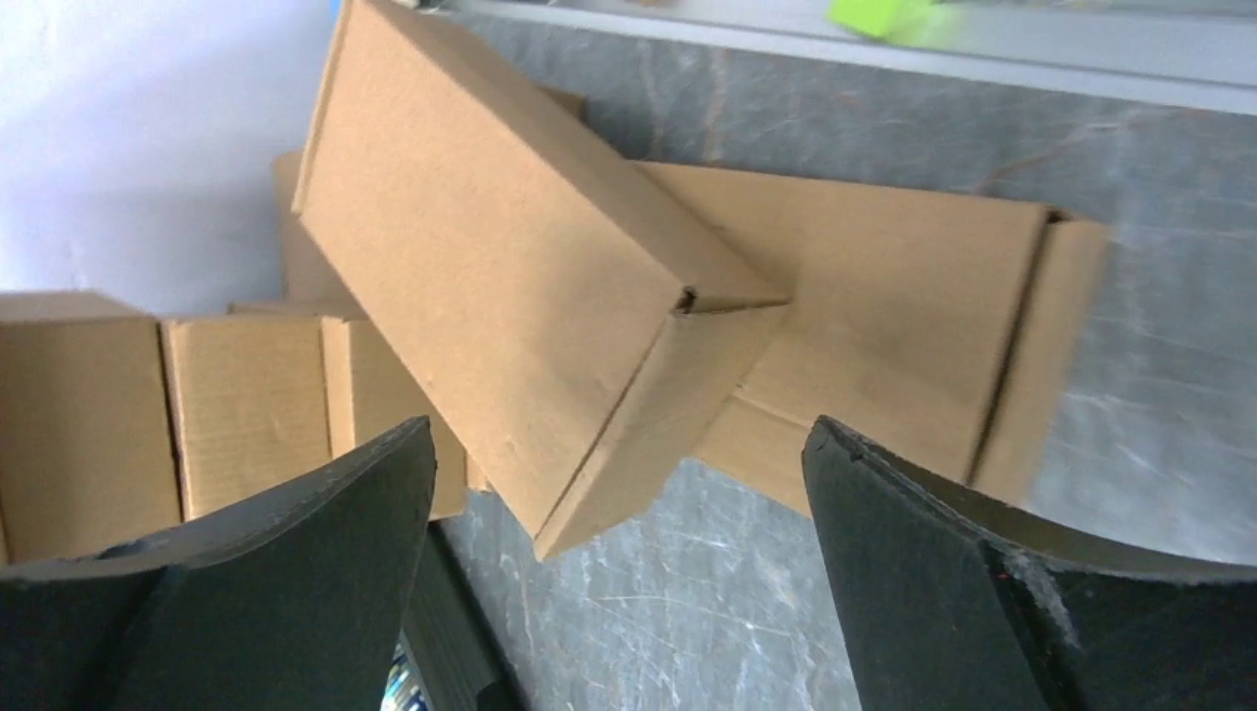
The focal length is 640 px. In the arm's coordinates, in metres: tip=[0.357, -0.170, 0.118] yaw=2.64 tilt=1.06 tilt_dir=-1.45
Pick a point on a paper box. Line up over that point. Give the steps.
Paper box: at (940, 282)
Where the gripper would land: (653, 422)
Error right in the picture ≈ 0.051 m
Error up in the picture ≈ 0.035 m
Picture right, in the arm's axes = (cos(yaw), sin(yaw)) = (cos(2.64), sin(2.64)) = (-0.877, 0.481)
Picture up, in the arm's axes = (-sin(yaw), cos(yaw)) = (-0.481, -0.877)
Move = error right · picture right + error up · picture up = 0.051 · (-0.877, 0.481) + 0.035 · (-0.481, -0.877) = (-0.062, -0.006) m
New position = tip + move = (0.357, -0.170) + (-0.062, -0.006) = (0.295, -0.176) m
Length of the move = √((-0.062)² + (-0.006)²) = 0.062 m
Lined up to begin with (within 0.02 m)? 0.062 ≥ 0.02, so no
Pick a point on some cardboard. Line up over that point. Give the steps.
Cardboard: at (242, 359)
Where the gripper would land: (653, 422)
Error right in the picture ≈ -0.173 m
Error up in the picture ≈ 0.006 m
Picture right, in the arm's axes = (cos(yaw), sin(yaw)) = (cos(2.64), sin(2.64)) = (-0.877, 0.481)
Picture up, in the arm's axes = (-sin(yaw), cos(yaw)) = (-0.481, -0.877)
Move = error right · picture right + error up · picture up = -0.173 · (-0.877, 0.481) + 0.006 · (-0.481, -0.877) = (0.149, -0.088) m
New position = tip + move = (0.357, -0.170) + (0.149, -0.088) = (0.506, -0.258) m
Length of the move = √(0.149² + (-0.088)²) = 0.173 m
Lined up to begin with (within 0.02 m)? 0.173 ≥ 0.02, so no
